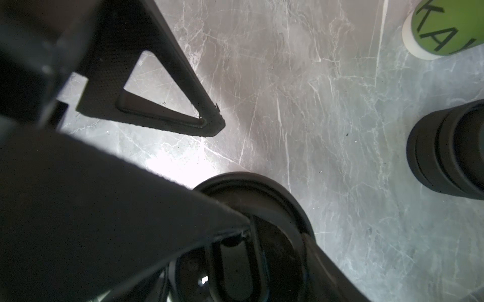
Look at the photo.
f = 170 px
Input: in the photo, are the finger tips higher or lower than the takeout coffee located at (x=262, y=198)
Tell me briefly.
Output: The finger tips are lower in the photo.
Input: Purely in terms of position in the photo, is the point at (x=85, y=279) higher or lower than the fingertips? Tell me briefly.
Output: The point at (x=85, y=279) is lower in the photo.
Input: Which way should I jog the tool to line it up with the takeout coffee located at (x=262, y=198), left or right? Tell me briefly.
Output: The takeout coffee located at (x=262, y=198) is positioned to the gripper's right.
